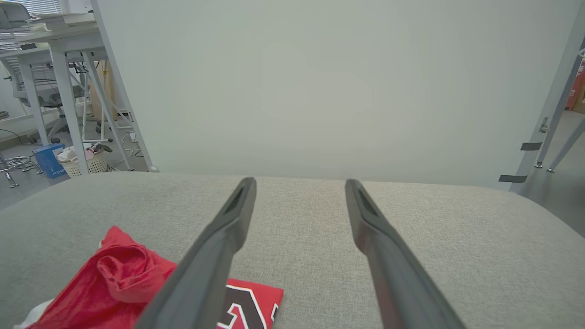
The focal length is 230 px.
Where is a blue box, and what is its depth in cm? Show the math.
Position in the image: (45, 153)
Edges: (47, 146), (57, 176)
Span in the image = sqrt((57 - 47)**2 + (176 - 146)**2) = 32 px
Actual span ~ 22.0 cm
Depth = focal length * actual span / span in the image = 230 * 22.0 / 32 = 158.1 cm
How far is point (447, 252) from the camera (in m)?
0.28
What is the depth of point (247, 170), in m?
0.78
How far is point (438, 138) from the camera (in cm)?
58.6
